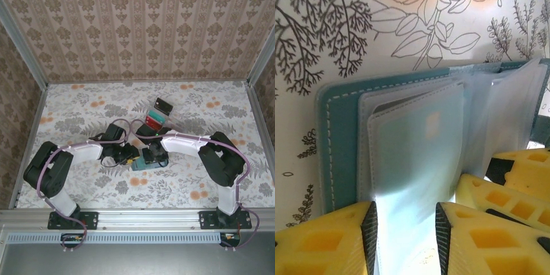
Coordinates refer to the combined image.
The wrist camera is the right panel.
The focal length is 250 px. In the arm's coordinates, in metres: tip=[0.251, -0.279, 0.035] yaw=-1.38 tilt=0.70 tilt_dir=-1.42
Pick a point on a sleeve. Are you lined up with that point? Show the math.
Sleeve: at (413, 154)
Where the gripper would land if lowered straight down: (389, 197)
Error right in the image ≈ 0.012 m
Error up in the image ≈ 0.016 m
Image right, in the arm's axes = (cos(yaw), sin(yaw)) = (cos(-1.38), sin(-1.38)) = (0.190, -0.982)
Image up, in the arm's axes = (-sin(yaw), cos(yaw)) = (0.982, 0.190)
Move = error right · image right + error up · image up = 0.012 · (0.190, -0.982) + 0.016 · (0.982, 0.190) = (0.018, -0.009) m
New position = tip + move = (0.251, -0.279) + (0.018, -0.009) = (0.269, -0.288) m
Length of the move = √(0.018² + (-0.009)²) = 0.02012 m
Lined up (within 0.02 m)? 0.02012 ≥ 0.02, so no
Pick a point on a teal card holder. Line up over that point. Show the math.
Teal card holder: at (341, 140)
Where the gripper would land if lowered straight down: (389, 197)
Error right in the image ≈ -0.015 m
Error up in the image ≈ 0.031 m
Image right, in the arm's axes = (cos(yaw), sin(yaw)) = (cos(-1.38), sin(-1.38)) = (0.190, -0.982)
Image up, in the arm's axes = (-sin(yaw), cos(yaw)) = (0.982, 0.190)
Move = error right · image right + error up · image up = -0.015 · (0.190, -0.982) + 0.031 · (0.982, 0.190) = (0.028, 0.021) m
New position = tip + move = (0.251, -0.279) + (0.028, 0.021) = (0.279, -0.258) m
Length of the move = √(0.028² + 0.021²) = 0.035 m
Lined up already (within 0.02 m)? 0.035 ≥ 0.02, so no
